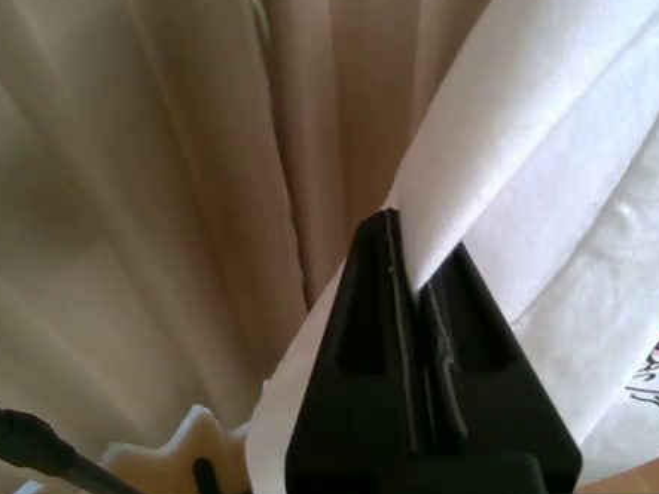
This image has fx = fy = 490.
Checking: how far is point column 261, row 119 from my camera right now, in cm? about 59.7 cm
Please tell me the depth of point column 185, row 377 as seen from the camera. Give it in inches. about 40.6 in
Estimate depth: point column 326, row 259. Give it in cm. about 87.8 cm
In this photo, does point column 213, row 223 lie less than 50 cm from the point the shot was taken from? no
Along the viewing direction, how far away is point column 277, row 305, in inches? about 37.3 in
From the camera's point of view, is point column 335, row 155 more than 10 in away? yes
